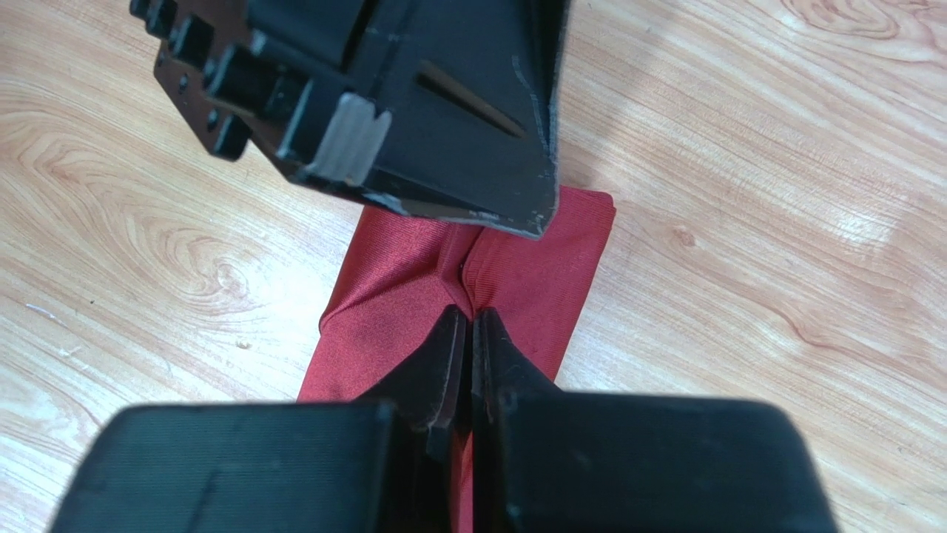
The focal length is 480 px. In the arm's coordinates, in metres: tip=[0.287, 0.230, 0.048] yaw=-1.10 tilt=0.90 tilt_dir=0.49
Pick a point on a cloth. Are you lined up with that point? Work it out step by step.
Cloth: pixel (422, 265)
Spot straight below the gripper: (469, 311)
Gap right in the image ≈ -0.017 m
Gap up in the image ≈ 0.018 m
Image right, in the arm's axes = (cos(yaw), sin(yaw)) = (cos(-1.10), sin(-1.10)) = (0.454, -0.891)
Image up, in the arm's axes = (-sin(yaw), cos(yaw)) = (0.891, 0.454)
Move = gap right × image right + gap up × image up = -0.017 × (0.454, -0.891) + 0.018 × (0.891, 0.454) = (0.008, 0.023) m
Goal = tip + move = (0.287, 0.230) + (0.008, 0.023) = (0.295, 0.253) m
Length of the move = √(0.008² + 0.023²) = 0.024 m
Lined up (within 0.02 m)? 0.024 ≥ 0.02, so no
